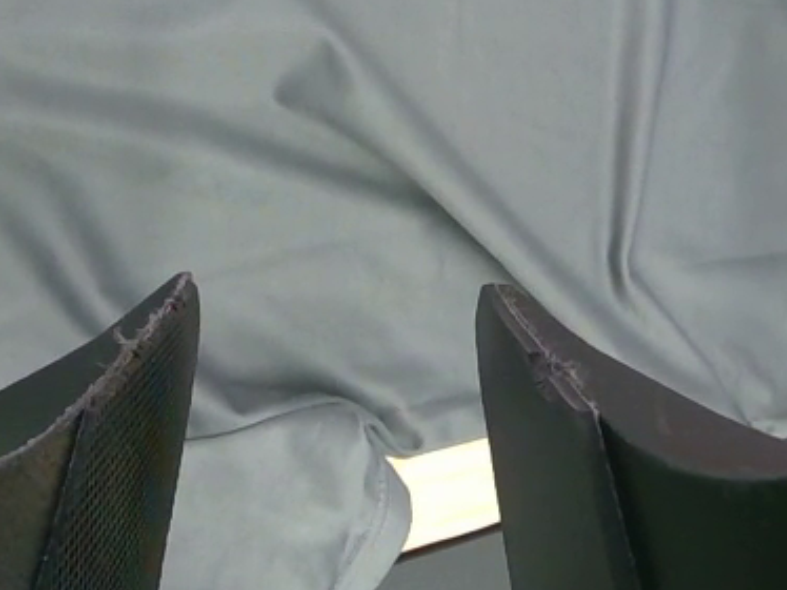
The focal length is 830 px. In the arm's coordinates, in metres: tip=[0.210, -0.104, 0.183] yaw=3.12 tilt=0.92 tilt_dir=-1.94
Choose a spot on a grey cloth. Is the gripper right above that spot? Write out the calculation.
Grey cloth: at (352, 1)
Going straight down, the gripper lands at: (152, 226)
Gap right in the picture ≈ 0.079 m
Gap up in the picture ≈ 0.089 m
Picture right, in the arm's axes = (cos(yaw), sin(yaw)) = (cos(3.12), sin(3.12)) = (-1.000, 0.022)
Picture up, in the arm's axes = (-sin(yaw), cos(yaw)) = (-0.022, -1.000)
Move = gap right × picture right + gap up × picture up = 0.079 × (-1.000, 0.022) + 0.089 × (-0.022, -1.000) = (-0.081, -0.087) m
Target = tip + move = (0.210, -0.104) + (-0.081, -0.087) = (0.129, -0.191) m
Length of the move = √((-0.081)² + (-0.087)²) = 0.119 m
Lined up (within 0.02 m)? 0.119 ≥ 0.02, so no
